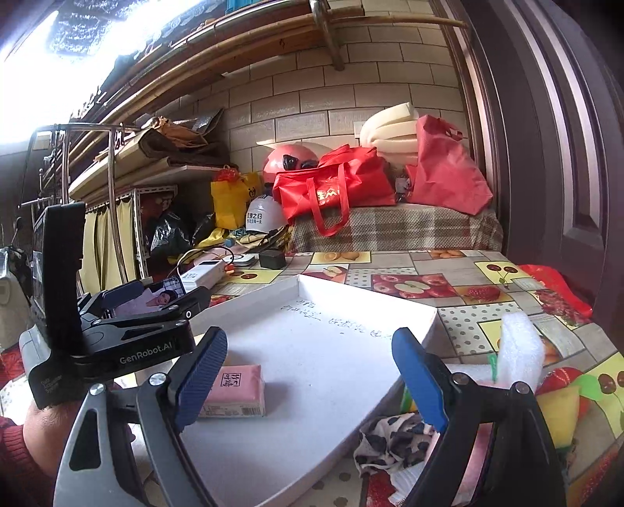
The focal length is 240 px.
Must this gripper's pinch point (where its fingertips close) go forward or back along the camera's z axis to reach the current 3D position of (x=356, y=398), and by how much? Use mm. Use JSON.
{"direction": "forward", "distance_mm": 65}

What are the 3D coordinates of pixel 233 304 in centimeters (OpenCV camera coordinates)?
(-11.0, 5.8, 33.6)

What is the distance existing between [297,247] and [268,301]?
49.0 centimetres

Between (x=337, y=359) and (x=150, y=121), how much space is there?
109.1 centimetres

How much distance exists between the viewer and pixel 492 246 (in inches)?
23.90

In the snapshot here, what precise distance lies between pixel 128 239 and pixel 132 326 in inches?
43.29

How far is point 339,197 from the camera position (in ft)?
2.365

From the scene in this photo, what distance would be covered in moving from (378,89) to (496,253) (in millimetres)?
892

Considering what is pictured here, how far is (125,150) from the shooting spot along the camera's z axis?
0.632 metres

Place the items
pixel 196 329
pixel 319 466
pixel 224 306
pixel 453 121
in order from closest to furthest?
pixel 319 466 < pixel 196 329 < pixel 224 306 < pixel 453 121

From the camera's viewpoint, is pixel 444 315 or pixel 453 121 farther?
pixel 453 121

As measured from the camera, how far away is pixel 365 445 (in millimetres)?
114

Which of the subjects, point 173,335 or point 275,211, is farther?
point 275,211

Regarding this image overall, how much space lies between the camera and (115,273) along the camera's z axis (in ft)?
3.398

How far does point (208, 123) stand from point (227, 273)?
898 mm

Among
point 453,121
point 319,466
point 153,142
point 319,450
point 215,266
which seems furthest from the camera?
point 453,121

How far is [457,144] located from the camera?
24.15 inches

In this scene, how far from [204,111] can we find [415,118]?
1158mm

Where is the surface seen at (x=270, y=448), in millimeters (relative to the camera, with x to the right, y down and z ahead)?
(-30, 143, 145)

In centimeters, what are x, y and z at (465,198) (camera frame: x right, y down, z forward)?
(46.8, -19.7, 58.9)

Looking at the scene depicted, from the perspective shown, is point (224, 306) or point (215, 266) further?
point (215, 266)

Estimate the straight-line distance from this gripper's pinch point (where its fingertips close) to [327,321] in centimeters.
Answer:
21.4

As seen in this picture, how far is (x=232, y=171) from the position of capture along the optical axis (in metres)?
0.924

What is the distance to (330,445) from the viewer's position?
0.146m

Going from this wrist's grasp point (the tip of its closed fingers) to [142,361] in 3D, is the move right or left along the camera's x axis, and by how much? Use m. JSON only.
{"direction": "left", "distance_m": 0.094}

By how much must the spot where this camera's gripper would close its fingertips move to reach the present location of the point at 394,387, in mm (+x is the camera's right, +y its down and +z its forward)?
(67, 61, 35)

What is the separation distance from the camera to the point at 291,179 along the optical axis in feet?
2.652
